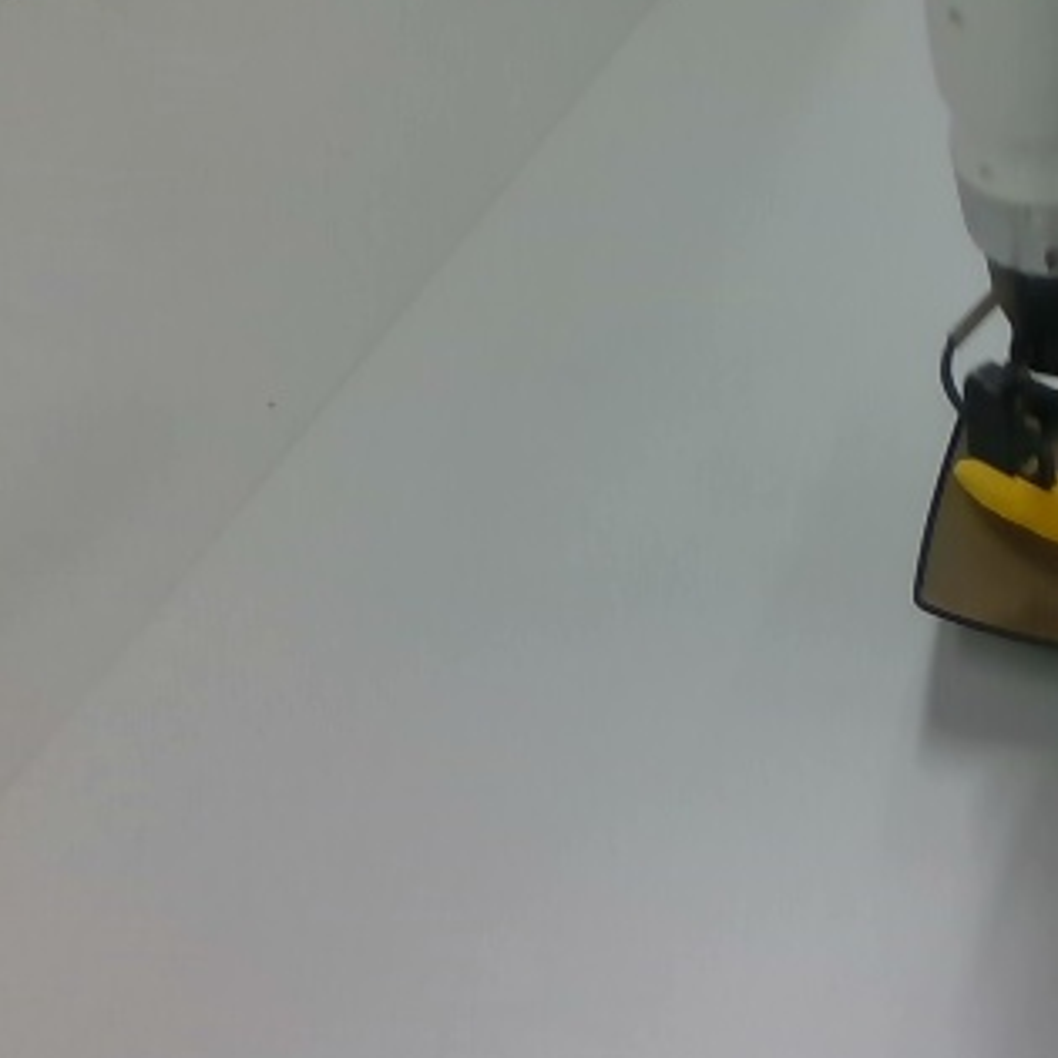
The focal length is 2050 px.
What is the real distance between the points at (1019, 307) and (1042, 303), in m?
0.01
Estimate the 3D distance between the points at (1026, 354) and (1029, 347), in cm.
0.4
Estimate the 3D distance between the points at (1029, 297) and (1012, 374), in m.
0.04
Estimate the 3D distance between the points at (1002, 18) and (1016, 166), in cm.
8.4
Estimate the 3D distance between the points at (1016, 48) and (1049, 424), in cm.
25.3
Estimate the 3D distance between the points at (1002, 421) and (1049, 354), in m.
0.04
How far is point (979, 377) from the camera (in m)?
0.94
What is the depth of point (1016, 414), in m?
0.94
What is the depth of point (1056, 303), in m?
0.91
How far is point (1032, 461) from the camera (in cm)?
99.7
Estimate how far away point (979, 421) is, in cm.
96.3
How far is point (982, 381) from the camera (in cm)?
94.4
